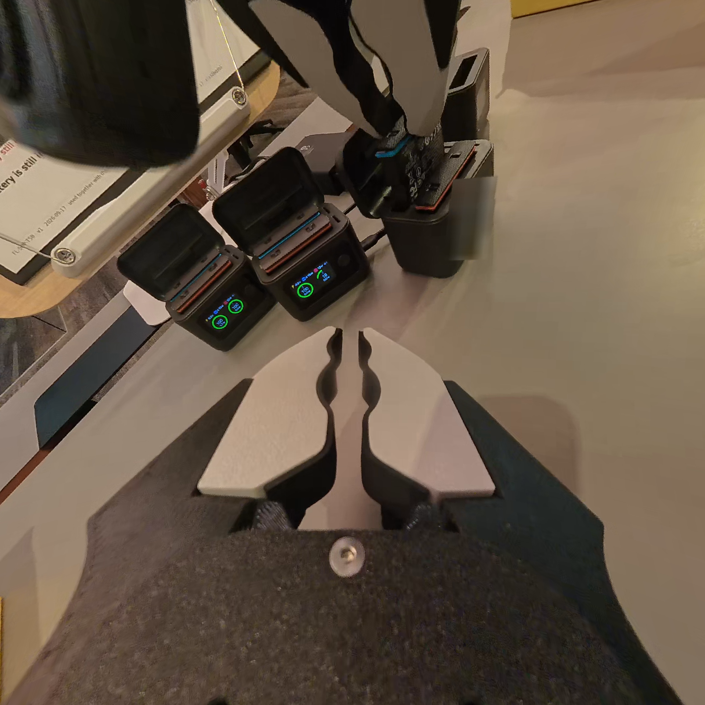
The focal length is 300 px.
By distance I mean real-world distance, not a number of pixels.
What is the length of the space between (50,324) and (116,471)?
10.160 feet

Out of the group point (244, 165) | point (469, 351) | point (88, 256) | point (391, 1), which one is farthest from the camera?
point (244, 165)

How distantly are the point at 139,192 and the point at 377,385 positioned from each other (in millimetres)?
257

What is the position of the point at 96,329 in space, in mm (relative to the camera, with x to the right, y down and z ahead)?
(-337, -30, 390)

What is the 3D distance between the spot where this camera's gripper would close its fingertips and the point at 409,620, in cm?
11.2

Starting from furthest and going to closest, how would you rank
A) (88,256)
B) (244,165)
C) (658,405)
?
(244,165) → (88,256) → (658,405)

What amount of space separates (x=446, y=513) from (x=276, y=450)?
40 millimetres

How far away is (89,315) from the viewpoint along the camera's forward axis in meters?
2.171

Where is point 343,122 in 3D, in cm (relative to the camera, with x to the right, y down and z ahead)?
(-1.2, -31.8, 41.0)

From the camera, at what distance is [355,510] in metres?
0.156

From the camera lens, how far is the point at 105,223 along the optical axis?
0.222 meters

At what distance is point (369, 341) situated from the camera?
0.114 meters

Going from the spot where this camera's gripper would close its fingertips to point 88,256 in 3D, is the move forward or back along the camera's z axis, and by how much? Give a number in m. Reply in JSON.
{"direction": "forward", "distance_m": 0.083}

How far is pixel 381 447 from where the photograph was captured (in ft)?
0.238

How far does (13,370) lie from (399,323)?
328.1 cm

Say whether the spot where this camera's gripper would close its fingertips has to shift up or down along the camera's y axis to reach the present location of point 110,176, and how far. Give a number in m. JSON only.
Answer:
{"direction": "up", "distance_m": 0.129}

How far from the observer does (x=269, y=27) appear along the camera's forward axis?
0.387ft

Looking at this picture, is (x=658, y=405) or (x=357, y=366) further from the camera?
(x=357, y=366)

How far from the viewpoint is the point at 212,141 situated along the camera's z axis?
0.838 feet

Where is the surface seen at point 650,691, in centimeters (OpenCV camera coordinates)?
(4.0, 4.5, 4.0)

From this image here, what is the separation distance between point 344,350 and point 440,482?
152mm

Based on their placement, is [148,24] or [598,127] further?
[598,127]

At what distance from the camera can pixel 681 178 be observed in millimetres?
175

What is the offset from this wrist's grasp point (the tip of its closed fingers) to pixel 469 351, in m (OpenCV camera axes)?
(0.070, 0.009, 0.031)

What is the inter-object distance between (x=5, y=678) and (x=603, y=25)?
69.5cm

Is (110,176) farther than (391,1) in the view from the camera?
Yes

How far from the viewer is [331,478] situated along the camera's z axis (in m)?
0.077
